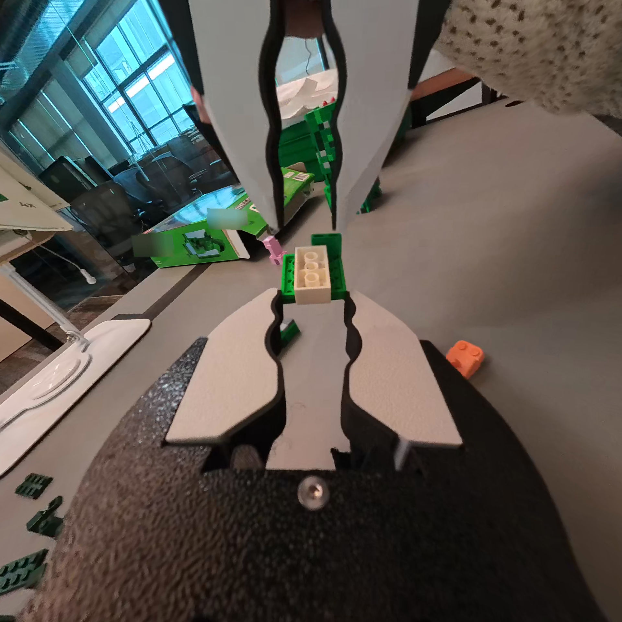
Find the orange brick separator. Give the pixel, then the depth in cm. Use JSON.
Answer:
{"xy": [464, 358], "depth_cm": 16.0}

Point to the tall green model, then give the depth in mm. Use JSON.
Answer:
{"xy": [321, 144], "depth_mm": 375}

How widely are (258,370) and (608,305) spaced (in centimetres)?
22.0

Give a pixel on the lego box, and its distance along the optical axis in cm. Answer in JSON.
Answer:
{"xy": [198, 245], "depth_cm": 46.4}

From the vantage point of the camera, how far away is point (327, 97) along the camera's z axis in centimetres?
48.9

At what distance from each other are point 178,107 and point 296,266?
567.9cm

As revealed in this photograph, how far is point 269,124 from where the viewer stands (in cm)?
9.7

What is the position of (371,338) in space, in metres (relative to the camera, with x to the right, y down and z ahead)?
(0.022, 0.010, 0.094)

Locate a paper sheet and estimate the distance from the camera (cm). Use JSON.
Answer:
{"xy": [27, 208], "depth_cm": 31.2}

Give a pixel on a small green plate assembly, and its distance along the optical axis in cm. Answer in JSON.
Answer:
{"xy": [314, 274], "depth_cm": 11.9}

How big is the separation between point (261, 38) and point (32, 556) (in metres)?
0.31

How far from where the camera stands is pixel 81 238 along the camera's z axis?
9.613 ft

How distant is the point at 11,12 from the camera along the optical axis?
3.06 meters

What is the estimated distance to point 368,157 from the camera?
0.10 meters

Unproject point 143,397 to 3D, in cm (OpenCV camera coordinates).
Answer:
(-4.6, 2.4, 7.2)

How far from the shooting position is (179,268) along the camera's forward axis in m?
0.53

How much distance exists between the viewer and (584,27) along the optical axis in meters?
0.15

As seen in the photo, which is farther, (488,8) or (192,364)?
(488,8)

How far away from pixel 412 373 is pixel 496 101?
32.46 inches

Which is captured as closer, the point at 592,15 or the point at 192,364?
the point at 192,364

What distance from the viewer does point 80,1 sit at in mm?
3201

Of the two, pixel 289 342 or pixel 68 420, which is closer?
pixel 289 342
